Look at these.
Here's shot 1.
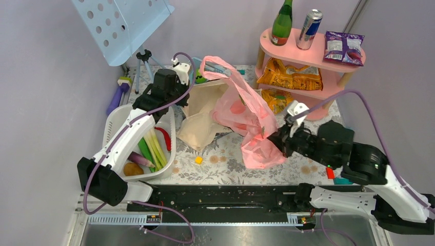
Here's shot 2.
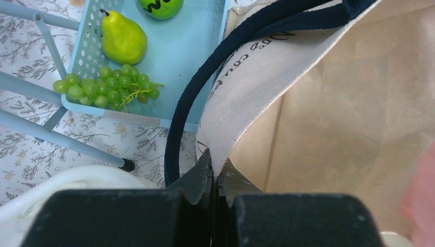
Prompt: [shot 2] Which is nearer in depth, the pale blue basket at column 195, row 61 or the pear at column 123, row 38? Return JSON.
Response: {"estimate": "pear"}

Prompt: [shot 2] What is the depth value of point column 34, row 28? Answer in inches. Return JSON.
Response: {"estimate_in": 16.0}

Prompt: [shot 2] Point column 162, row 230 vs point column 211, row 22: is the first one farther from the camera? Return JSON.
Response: {"estimate": false}

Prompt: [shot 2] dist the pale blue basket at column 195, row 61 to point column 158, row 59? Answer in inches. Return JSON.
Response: {"estimate_in": 2.6}

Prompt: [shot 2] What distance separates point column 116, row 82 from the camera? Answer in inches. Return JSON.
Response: {"estimate_in": 13.3}

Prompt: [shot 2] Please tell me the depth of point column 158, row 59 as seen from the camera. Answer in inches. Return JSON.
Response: {"estimate_in": 15.7}

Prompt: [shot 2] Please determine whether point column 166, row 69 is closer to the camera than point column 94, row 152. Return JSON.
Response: {"estimate": false}

